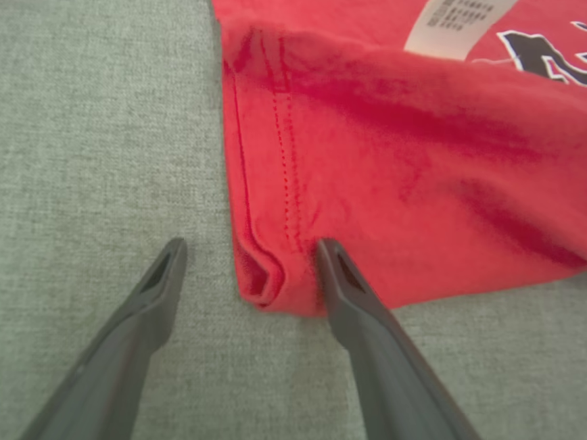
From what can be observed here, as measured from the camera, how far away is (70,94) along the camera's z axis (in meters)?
0.097

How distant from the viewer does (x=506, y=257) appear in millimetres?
124

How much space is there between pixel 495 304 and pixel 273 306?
3.13 inches

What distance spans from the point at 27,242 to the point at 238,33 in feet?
0.314

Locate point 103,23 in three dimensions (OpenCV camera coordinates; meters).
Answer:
(-0.068, -0.071, 0.111)

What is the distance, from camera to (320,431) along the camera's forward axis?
88 millimetres

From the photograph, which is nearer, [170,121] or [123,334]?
[123,334]

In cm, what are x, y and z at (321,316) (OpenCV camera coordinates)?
(0.8, 2.9, 9.8)

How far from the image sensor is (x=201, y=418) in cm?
8.0

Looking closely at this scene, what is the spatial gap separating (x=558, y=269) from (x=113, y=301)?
152 mm

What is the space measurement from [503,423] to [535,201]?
2.99 inches

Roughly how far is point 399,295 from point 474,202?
46mm

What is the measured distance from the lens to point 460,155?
0.129 metres

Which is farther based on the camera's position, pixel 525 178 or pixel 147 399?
pixel 525 178

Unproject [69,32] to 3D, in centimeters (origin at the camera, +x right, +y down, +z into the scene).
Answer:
(-7.8, -6.6, 10.6)

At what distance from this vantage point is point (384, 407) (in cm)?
6.5

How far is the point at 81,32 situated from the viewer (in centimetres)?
10.7

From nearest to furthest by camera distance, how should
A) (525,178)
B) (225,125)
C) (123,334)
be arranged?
(123,334) → (225,125) → (525,178)

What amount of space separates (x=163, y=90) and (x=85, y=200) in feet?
0.150

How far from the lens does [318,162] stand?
11.4cm

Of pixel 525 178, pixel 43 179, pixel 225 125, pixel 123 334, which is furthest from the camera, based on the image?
pixel 525 178

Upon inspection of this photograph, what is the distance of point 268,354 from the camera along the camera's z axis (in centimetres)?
9.0

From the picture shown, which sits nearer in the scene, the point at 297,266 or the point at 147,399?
the point at 147,399
